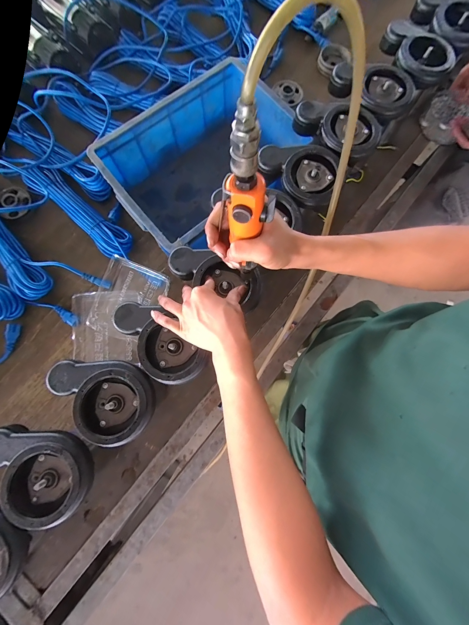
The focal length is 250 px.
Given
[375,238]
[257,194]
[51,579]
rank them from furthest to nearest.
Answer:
[51,579]
[375,238]
[257,194]

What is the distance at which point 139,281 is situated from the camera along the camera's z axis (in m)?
0.606

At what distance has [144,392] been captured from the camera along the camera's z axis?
388mm

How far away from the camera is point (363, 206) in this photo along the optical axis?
660mm

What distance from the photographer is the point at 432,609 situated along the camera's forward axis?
0.503ft

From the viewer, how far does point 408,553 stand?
180 millimetres

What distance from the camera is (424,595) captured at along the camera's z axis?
0.160m

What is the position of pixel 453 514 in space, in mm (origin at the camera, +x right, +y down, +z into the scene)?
(151, 139, 171)

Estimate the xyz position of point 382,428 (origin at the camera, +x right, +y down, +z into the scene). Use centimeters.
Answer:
(14.7, 11.6, 24.7)

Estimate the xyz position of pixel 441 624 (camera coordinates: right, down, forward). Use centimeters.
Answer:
(12.2, 18.5, 14.7)

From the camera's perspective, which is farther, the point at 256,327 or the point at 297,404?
the point at 256,327

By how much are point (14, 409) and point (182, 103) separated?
2.604ft

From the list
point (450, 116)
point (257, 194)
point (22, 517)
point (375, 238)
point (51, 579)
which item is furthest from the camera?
point (450, 116)

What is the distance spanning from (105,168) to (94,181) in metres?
0.143

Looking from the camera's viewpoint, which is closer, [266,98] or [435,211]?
[266,98]

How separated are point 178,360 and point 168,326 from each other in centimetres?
7.1

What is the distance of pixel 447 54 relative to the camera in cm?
53.0

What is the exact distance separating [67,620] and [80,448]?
15.57 inches

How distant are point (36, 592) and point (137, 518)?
16.15 inches

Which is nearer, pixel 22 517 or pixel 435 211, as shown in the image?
pixel 22 517

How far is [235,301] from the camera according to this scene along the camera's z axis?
38.3 centimetres

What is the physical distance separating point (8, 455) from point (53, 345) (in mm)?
265

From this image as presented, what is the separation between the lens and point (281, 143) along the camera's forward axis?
0.632 metres
